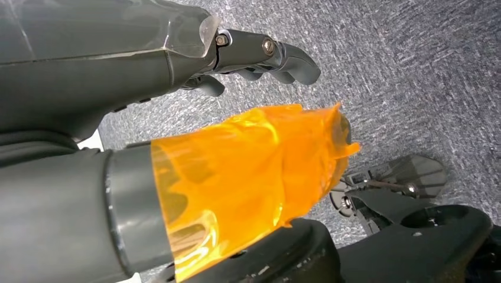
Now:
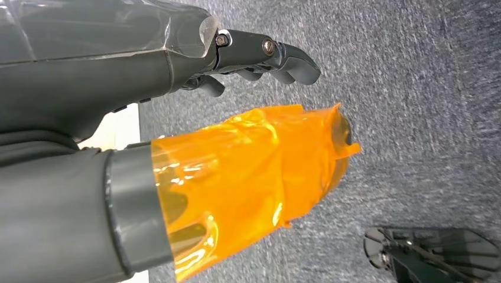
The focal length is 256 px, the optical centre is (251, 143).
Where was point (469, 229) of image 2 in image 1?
[414, 153]
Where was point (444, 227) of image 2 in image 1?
[394, 159]
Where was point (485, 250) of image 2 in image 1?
[432, 168]
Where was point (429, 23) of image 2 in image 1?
out of view
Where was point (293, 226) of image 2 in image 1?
hidden
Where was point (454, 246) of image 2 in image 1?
[405, 173]
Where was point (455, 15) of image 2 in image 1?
out of view
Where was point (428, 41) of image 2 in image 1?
out of view
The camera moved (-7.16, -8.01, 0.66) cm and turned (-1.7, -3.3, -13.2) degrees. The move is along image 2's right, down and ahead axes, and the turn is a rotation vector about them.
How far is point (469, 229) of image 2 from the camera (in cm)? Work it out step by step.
Match in image 1: (414, 153)
Lens distortion: small
Without the rotation = (414, 153) rotated by (1.7, 3.3, 13.2) degrees = (429, 186)
Shift in y = 186 − 229 = -43 px
Pixels from centre = 186 − 143 = 43 px
Depth = (focal length × move down − pixels from centre × move ahead) ÷ shift = (256 × (-8.01) − 43 × 0.66) ÷ (-43) = (-2050.56 − 28.38) ÷ (-43) = -2078.94 ÷ (-43) = 48.3 cm
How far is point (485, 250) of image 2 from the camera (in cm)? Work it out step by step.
Match in image 1: (432, 168)
Lens distortion: small
Without the rotation = (432, 168) rotated by (1.7, 3.3, 13.2) degrees = (444, 205)
Shift in y = 205 − 250 = -45 px
Pixels from centre = 205 − 143 = 62 px
Depth = (focal length × move down − pixels from centre × move ahead) ÷ shift = (256 × (-8.01) − 62 × 0.66) ÷ (-45) = (-2050.56 − 40.92) ÷ (-45) = -2091.48 ÷ (-45) = 46.5 cm
